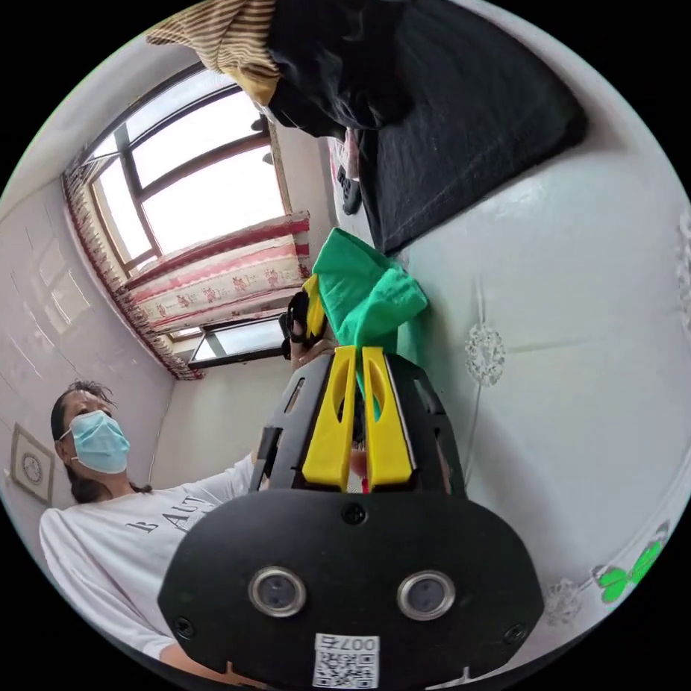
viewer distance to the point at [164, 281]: 173.1 cm
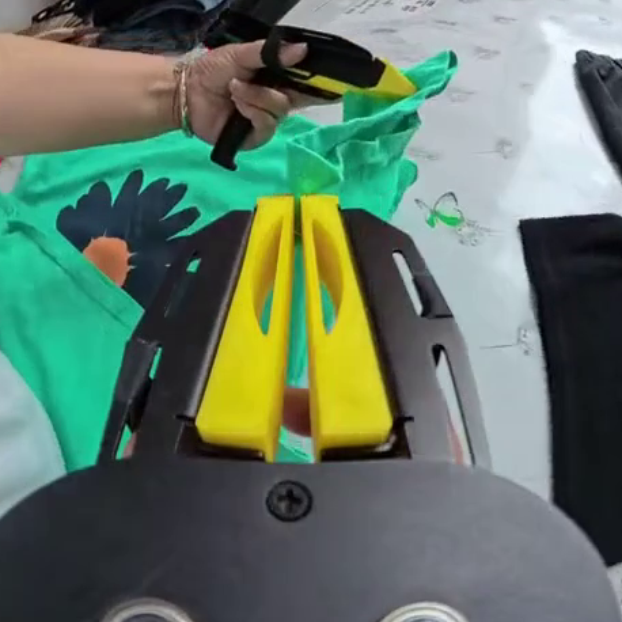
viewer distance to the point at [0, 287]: 46.7 cm
